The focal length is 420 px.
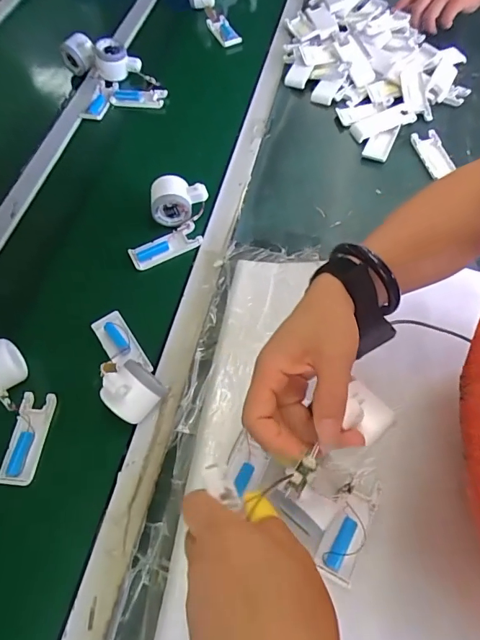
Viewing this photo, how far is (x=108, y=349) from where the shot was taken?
0.554 m

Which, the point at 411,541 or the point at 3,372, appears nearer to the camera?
the point at 411,541

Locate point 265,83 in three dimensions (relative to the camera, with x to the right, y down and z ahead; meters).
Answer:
(0.048, -0.439, 0.776)

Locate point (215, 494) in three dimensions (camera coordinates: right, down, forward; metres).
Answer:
(-0.015, 0.107, 0.255)

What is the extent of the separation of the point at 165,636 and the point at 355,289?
366 millimetres

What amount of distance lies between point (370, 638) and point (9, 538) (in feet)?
1.576

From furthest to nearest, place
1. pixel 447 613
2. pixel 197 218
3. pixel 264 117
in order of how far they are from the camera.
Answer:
1. pixel 264 117
2. pixel 197 218
3. pixel 447 613

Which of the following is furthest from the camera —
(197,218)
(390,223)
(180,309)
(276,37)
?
(276,37)

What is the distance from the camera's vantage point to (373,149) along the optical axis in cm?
69.6

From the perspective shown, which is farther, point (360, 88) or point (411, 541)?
point (360, 88)

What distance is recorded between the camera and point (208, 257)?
592 mm

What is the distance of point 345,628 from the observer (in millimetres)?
388

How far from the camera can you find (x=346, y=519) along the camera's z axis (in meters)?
0.425

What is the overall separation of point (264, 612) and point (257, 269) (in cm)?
44.2

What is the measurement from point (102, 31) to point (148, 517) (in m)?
1.383

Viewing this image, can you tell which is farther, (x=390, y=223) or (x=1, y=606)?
(x=1, y=606)

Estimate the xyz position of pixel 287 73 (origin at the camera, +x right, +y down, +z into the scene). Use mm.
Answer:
(87, -448, 760)

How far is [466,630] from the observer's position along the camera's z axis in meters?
0.385

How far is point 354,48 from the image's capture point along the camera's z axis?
0.766m

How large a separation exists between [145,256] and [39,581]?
1.522 ft

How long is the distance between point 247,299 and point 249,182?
0.217 meters

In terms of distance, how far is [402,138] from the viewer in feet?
2.311

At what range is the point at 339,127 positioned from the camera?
73.2 centimetres
